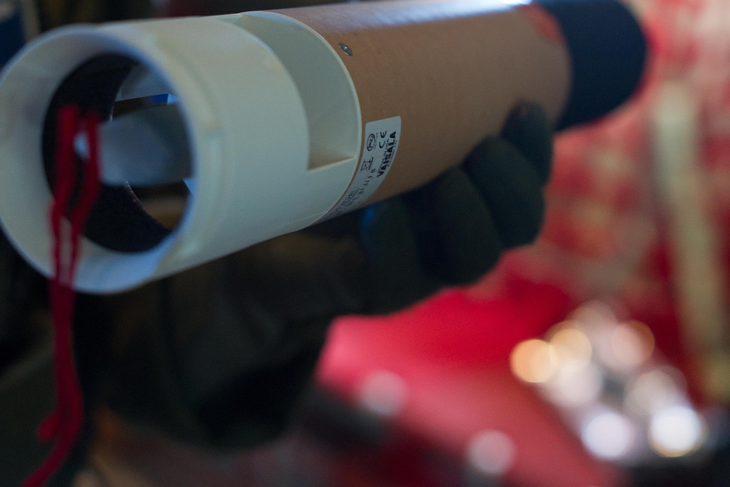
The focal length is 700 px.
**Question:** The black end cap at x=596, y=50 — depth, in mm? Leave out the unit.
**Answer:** 356

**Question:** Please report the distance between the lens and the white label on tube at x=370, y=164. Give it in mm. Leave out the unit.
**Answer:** 245

